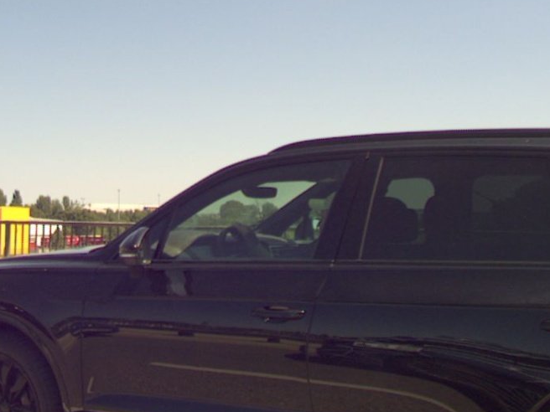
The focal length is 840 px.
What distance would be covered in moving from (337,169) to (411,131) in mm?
316

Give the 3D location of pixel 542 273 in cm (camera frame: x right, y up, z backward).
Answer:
(85, -21, -308)

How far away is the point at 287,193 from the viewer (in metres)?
3.72

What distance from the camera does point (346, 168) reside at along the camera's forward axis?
366 cm

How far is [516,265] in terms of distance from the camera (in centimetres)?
311

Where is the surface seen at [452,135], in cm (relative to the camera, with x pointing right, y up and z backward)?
(66, 27, -351)

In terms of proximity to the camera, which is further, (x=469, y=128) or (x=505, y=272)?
(x=469, y=128)

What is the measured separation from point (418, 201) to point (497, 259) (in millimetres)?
707

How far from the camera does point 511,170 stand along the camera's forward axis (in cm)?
335

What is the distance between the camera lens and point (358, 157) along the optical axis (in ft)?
11.6

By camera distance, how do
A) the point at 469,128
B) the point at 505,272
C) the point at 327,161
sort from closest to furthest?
the point at 505,272
the point at 469,128
the point at 327,161

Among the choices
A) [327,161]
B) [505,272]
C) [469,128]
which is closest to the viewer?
[505,272]

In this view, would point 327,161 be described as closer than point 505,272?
No

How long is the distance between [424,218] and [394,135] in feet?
1.59

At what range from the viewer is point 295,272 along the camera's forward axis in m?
3.45

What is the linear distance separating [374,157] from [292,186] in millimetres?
349

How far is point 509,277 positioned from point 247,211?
1.06m

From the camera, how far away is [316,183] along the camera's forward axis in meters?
3.61

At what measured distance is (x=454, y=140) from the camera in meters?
3.35

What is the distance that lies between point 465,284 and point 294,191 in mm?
785

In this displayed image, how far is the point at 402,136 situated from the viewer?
140 inches

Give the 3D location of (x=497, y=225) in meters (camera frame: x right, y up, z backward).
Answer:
(0.76, -0.06, -3.26)

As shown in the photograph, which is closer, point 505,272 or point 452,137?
point 505,272
